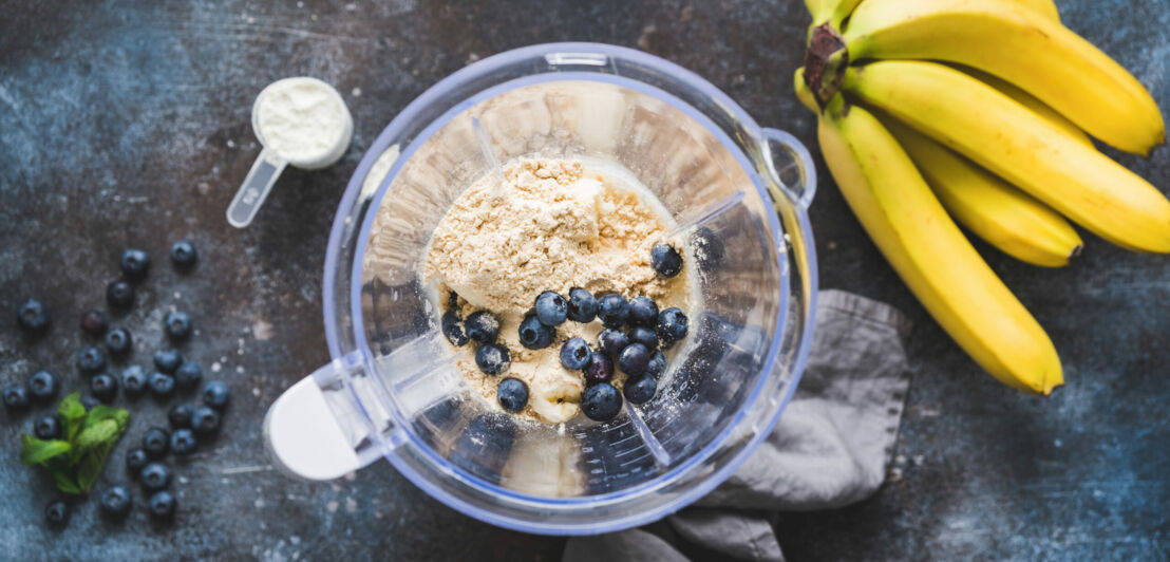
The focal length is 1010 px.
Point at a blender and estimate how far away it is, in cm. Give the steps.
Pixel: (410, 348)
Edges: (279, 465), (803, 151)
Apparent size = √((803 - 279)² + (465 - 151)²) = 611 px
Real size ≈ 25.6 cm
Depth = focal length × real size / apparent size = 1010 × 25.6 / 611 = 42.3 cm
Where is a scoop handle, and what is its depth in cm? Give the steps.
Pixel: (256, 188)
Edges: (233, 225), (275, 152)
Apparent size = √((275 - 233)² + (225 - 152)²) = 84 px
Real size ≈ 4.0 cm
Depth = focal length × real size / apparent size = 1010 × 4.0 / 84 = 48.1 cm
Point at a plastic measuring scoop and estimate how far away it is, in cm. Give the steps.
Pixel: (279, 160)
Edges: (230, 224), (332, 86)
Apparent size = √((332 - 230)² + (224 - 86)²) = 172 px
Real size ≈ 8.1 cm
Depth = focal length × real size / apparent size = 1010 × 8.1 / 172 = 47.6 cm
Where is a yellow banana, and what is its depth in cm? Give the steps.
Pixel: (932, 251)
Edges: (825, 109), (1044, 392)
Apparent size = √((1044 - 825)² + (392 - 109)²) = 358 px
Real size ≈ 15.8 cm
Depth = focal length × real size / apparent size = 1010 × 15.8 / 358 = 44.6 cm
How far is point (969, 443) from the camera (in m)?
0.504
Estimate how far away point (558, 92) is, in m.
0.423
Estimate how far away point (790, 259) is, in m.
0.422
